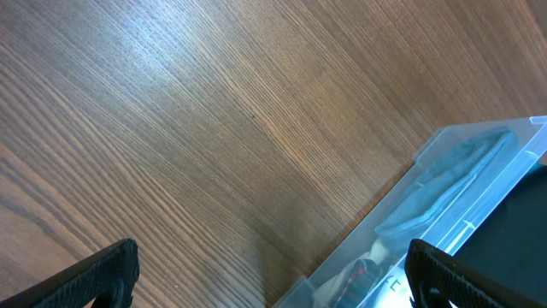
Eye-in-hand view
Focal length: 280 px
Along where the gripper points, the separation between its tips and the black garment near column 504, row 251 is 123 mm.
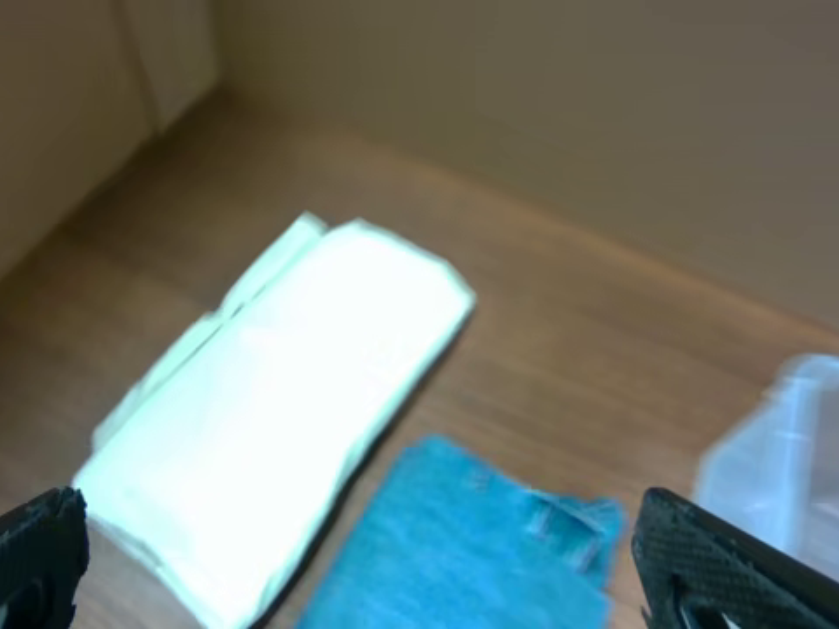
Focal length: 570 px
Along where the gripper points, the separation between its tips and the denim near column 474, row 551 is 204 mm.
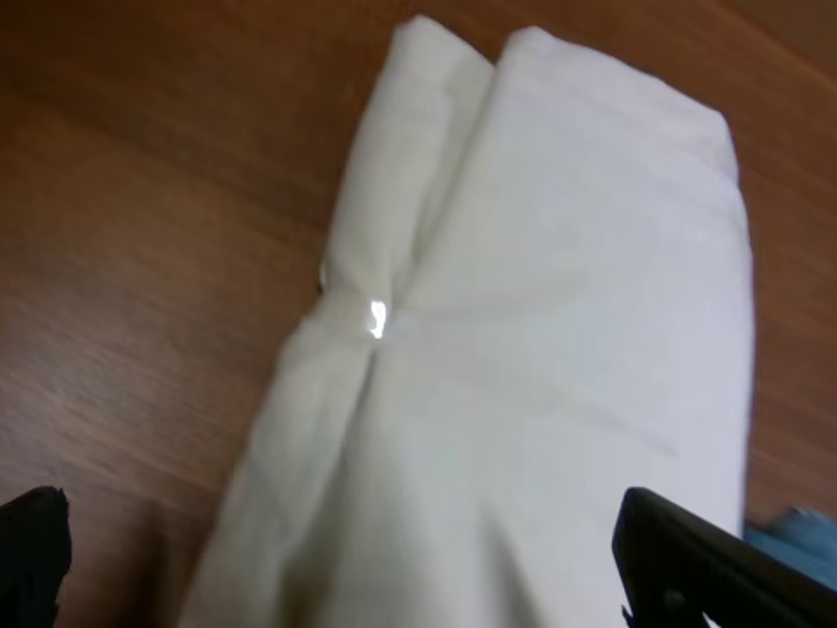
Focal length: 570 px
Along where the gripper points, the separation between its tips and the cream cloth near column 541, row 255 is 124 mm.
